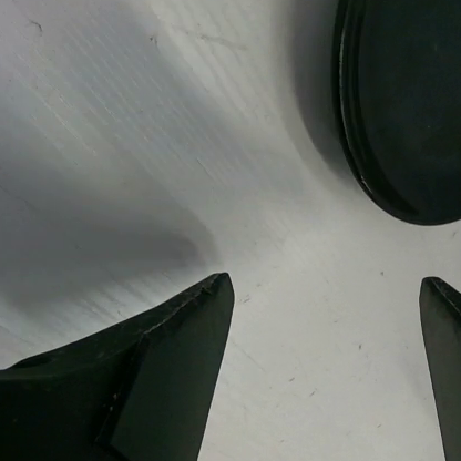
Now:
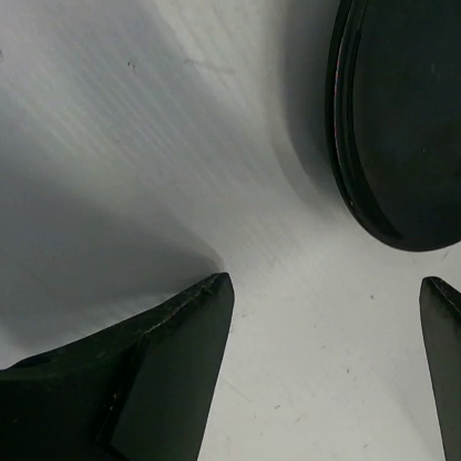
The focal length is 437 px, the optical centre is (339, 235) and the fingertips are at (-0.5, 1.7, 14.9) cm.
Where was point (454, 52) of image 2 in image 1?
[456, 30]
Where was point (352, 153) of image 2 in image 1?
[359, 129]
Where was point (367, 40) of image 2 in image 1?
[369, 22]
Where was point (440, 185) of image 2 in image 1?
[447, 160]
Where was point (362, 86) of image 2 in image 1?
[367, 64]
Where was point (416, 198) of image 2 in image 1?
[423, 173]
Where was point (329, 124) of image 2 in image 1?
[336, 102]
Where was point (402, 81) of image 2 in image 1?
[406, 59]
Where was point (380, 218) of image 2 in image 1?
[389, 191]
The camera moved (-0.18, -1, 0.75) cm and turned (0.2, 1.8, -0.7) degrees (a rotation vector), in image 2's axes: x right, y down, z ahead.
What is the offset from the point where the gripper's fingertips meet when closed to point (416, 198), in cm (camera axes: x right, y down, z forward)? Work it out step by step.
Match in image 1: (423, 173)
Lens distortion: small
Without the rotation = (423, 173) rotated by (-0.2, -1.8, 0.7) degrees = (410, 176)
Disparity in y = 176 − 198 = -22 px
Pixels from centre = 176 − 235 = -59 px
Depth = (focal length × move down − pixels from centre × move ahead) / disparity = (437 × (-1) − (-59) × 0.75) / (-22) = (-437 − (-44.25)) / (-22) = -392.75 / (-22) = 17.9 cm
Right of the camera = (x − centre x) × depth / focal length = (416 − 339) × 17.9 / 437 = 3.2 cm
Down from the camera = (y − centre y) × depth / focal length = (198 − 235) × 17.9 / 437 = -1.5 cm
Offset = (right, down, depth) − fingertips = (3.2, -1.5, 17.9) − (-0.5, 1.7, 14.9) = (3.7, -3.2, 3.0) cm
Is that point where the fingertips would close? no
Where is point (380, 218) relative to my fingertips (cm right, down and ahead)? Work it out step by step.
Match in image 1: (389, 191)
Lens distortion: small
Without the rotation = (389, 191) rotated by (-0.2, -1.8, 0.7) degrees = (376, 193)
Disparity in y = 193 − 218 = -25 px
Pixels from centre = 193 − 235 = -42 px
Depth = (focal length × move down − pixels from centre × move ahead) / disparity = (437 × (-1) − (-42) × 0.75) / (-25) = (-437 − (-31.5)) / (-25) = -405.5 / (-25) = 16.2 cm
Right of the camera = (x − centre x) × depth / focal length = (380 − 339) × 16.2 / 437 = 1.5 cm
Down from the camera = (y − centre y) × depth / focal length = (218 − 235) × 16.2 / 437 = -0.6 cm
Offset = (right, down, depth) − fingertips = (1.5, -0.6, 16.2) − (-0.5, 1.7, 14.9) = (2.0, -2.3, 1.3) cm
Is that point where the fingertips would close? no
